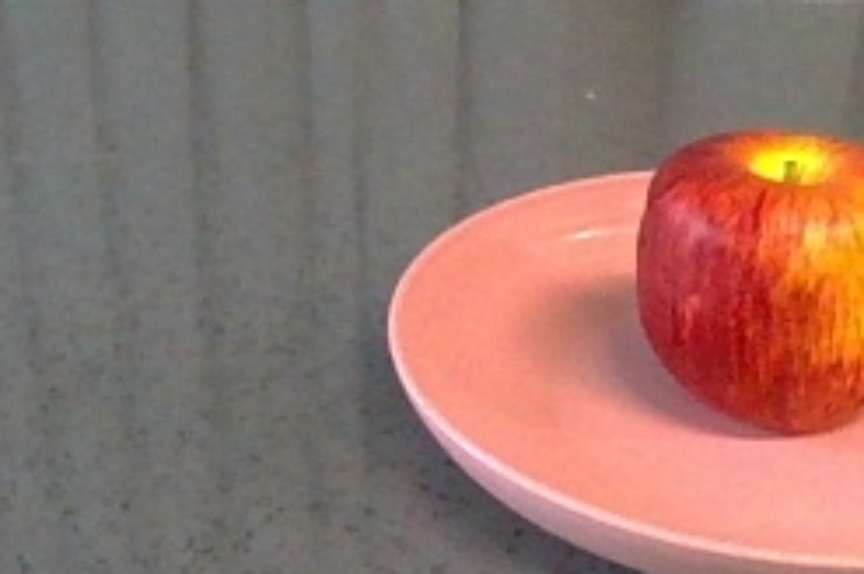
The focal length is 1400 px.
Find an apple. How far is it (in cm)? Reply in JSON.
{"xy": [781, 239], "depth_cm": 30.5}
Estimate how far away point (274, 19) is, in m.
0.670
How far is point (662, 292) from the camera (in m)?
0.330
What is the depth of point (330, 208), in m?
0.476
